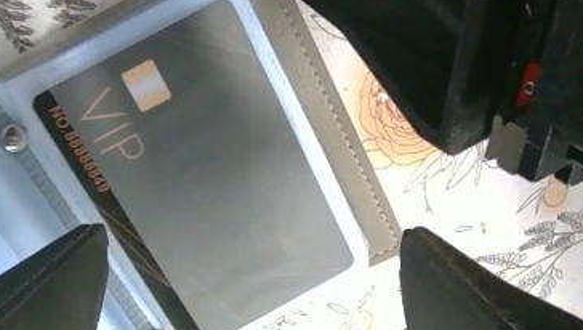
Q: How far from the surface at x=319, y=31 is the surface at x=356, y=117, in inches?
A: 1.2 in.
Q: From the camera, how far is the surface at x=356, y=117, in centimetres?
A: 21.3 cm.
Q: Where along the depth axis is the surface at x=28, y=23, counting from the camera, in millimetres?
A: 165 mm.
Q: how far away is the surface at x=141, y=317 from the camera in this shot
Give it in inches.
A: 7.5 in.
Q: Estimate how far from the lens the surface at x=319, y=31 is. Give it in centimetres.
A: 20.0 cm.
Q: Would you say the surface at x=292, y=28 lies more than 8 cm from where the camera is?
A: Yes.
